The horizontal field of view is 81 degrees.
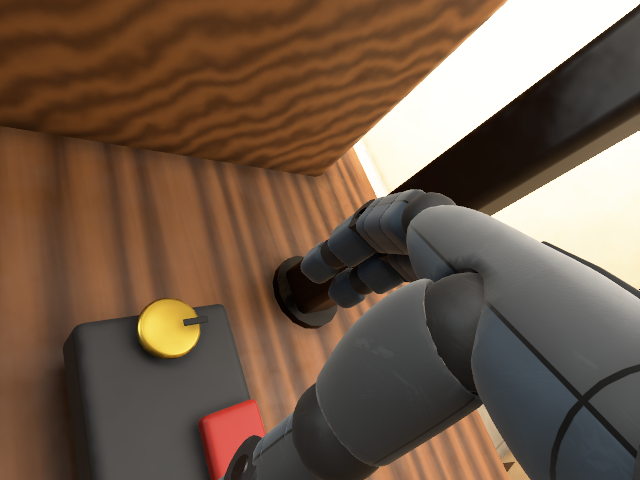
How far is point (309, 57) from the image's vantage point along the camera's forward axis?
17.77 inches

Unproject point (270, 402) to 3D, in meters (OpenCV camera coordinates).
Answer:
(-0.057, 0.186, 0.429)

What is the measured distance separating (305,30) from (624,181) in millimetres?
1930

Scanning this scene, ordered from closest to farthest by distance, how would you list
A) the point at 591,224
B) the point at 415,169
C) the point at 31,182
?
1. the point at 31,182
2. the point at 591,224
3. the point at 415,169

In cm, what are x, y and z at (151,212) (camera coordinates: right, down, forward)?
(-20.3, -3.3, 45.2)

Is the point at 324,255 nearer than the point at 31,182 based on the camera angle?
Yes

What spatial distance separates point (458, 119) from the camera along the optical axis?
89.54 inches

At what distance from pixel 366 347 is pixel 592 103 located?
30.5 centimetres

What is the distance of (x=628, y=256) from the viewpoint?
67.53 inches

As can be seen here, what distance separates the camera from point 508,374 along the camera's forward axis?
0.179ft

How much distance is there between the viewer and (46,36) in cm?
32.8

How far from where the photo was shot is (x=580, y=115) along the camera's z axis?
0.28 meters

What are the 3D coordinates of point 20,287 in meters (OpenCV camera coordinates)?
(-0.265, 0.042, 0.331)

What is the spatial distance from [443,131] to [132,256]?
2.27 m

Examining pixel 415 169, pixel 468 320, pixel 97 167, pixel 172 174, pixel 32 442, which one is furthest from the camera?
pixel 415 169

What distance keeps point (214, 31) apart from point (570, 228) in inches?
79.77

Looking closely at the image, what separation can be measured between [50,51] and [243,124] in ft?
0.74

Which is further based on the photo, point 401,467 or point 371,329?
point 401,467

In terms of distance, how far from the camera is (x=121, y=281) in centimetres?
38.9

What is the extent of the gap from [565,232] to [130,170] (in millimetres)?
2050

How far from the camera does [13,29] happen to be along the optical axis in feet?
1.03

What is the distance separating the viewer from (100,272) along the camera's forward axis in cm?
38.1

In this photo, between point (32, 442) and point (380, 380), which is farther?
point (32, 442)
